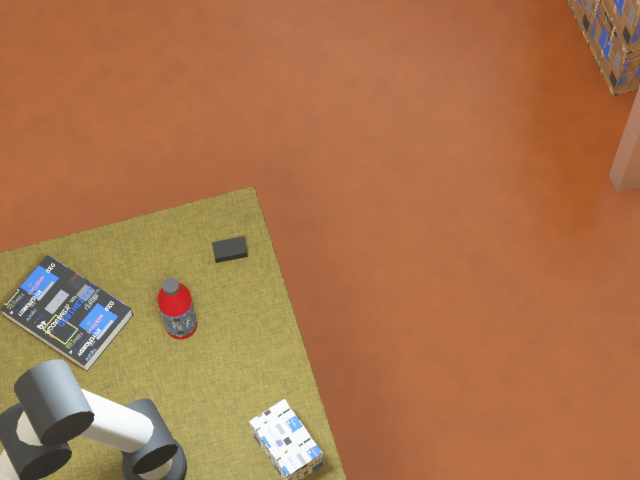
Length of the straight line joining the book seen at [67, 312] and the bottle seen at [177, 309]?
approx. 25 cm
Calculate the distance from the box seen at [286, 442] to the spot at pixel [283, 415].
approx. 5 cm
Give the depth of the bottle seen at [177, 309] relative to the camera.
approx. 247 cm
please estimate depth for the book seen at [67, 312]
approx. 258 cm
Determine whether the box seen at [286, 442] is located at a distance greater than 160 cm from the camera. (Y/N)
Y
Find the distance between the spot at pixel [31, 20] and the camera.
approx. 381 cm
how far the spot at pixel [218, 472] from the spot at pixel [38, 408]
approx. 57 cm
